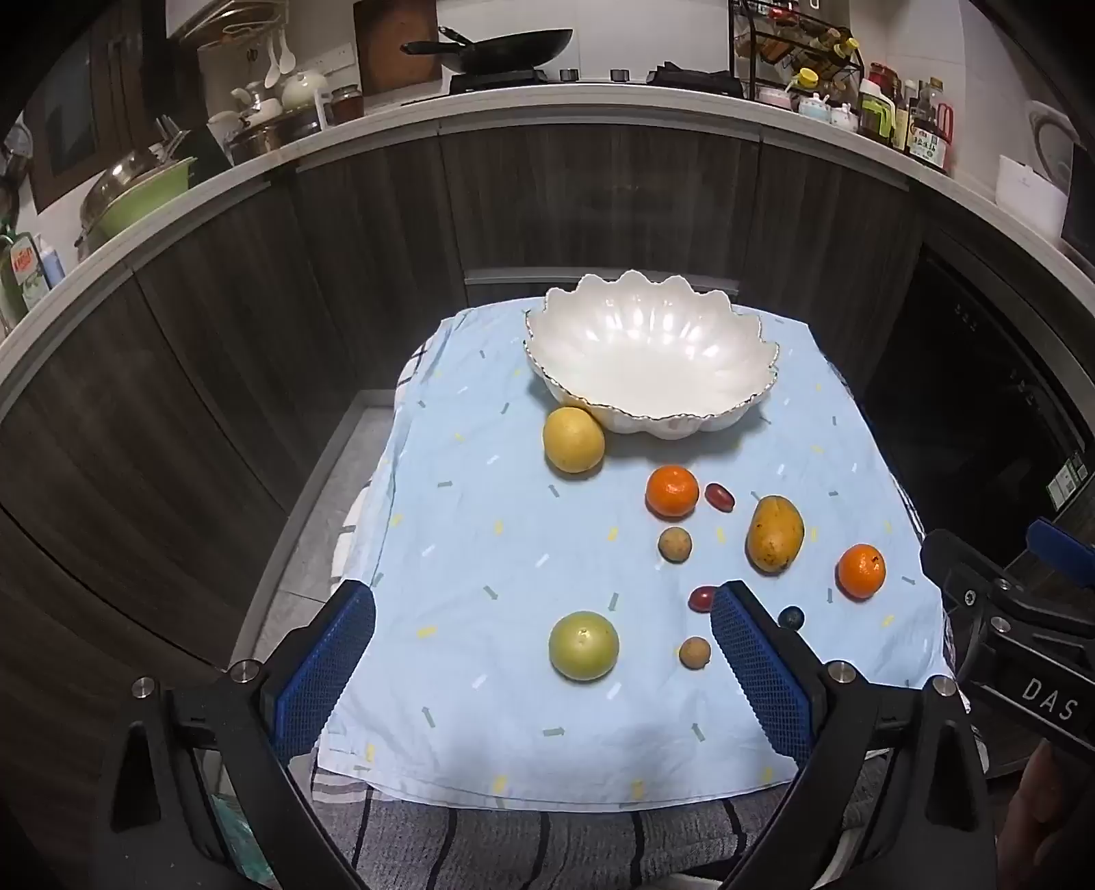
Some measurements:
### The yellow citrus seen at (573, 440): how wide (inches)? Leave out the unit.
2.1

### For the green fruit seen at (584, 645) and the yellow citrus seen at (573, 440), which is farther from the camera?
yellow citrus

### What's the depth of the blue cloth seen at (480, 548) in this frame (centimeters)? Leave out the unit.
34.4

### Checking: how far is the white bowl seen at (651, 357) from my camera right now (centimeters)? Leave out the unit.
49.9

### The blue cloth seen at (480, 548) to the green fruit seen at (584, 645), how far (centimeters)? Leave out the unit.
13.1

